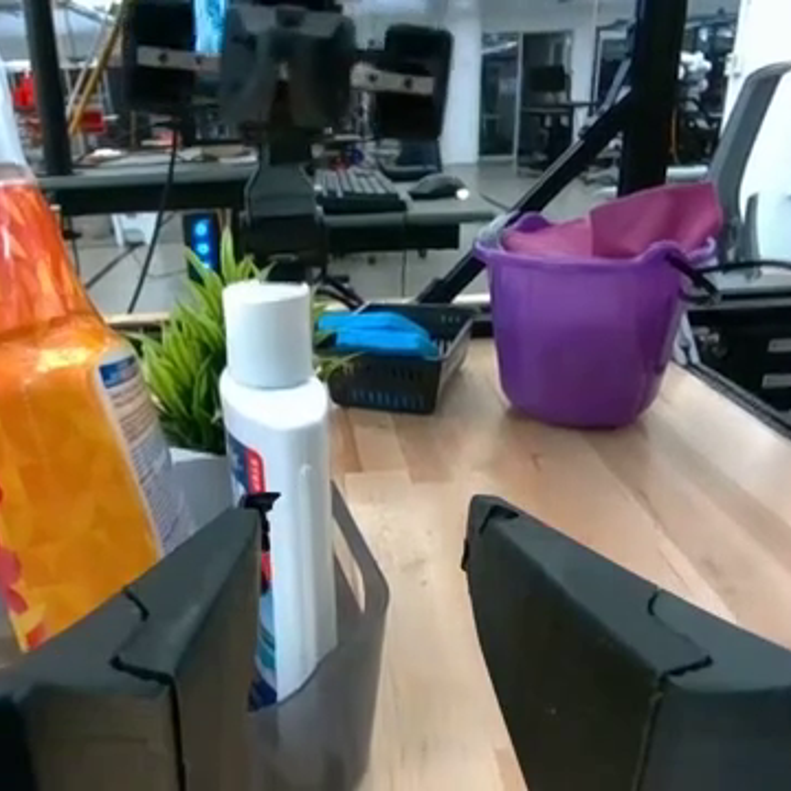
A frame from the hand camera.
forward reach from the fingertips to the white bottle (inches): 4
